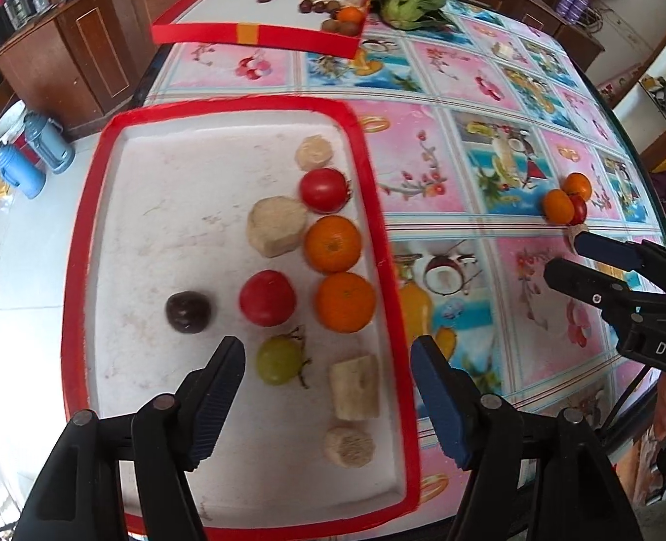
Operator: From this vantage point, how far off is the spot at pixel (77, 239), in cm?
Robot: The camera is 14.6 cm from the spot at pixel (77, 239).
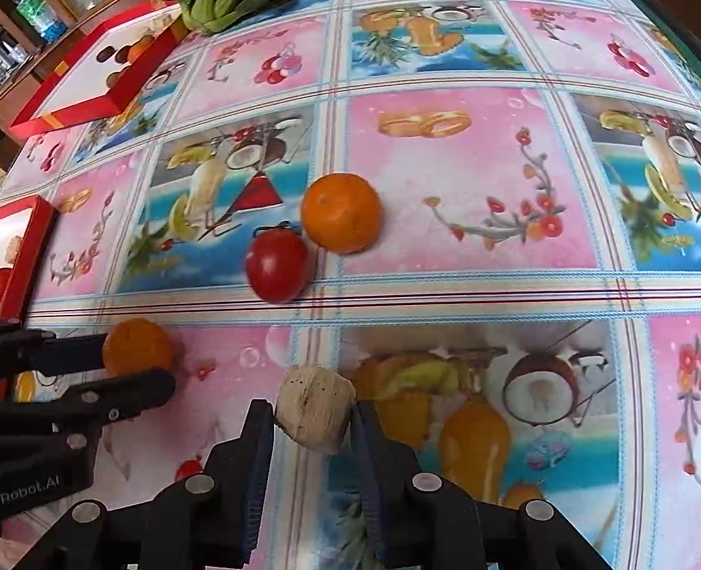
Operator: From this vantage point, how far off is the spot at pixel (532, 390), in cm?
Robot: The camera is 13.6 cm from the spot at pixel (532, 390).
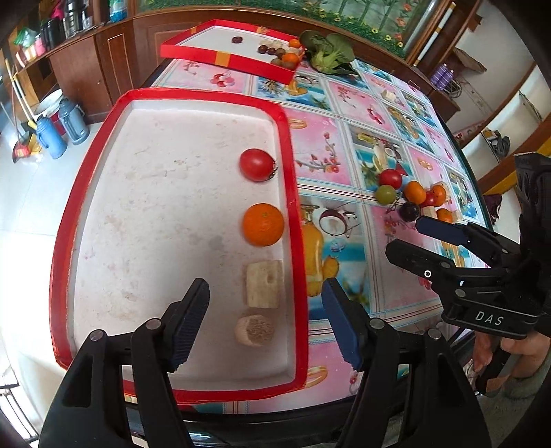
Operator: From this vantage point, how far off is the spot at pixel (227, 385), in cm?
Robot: The camera is 12.9 cm from the spot at pixel (227, 385).
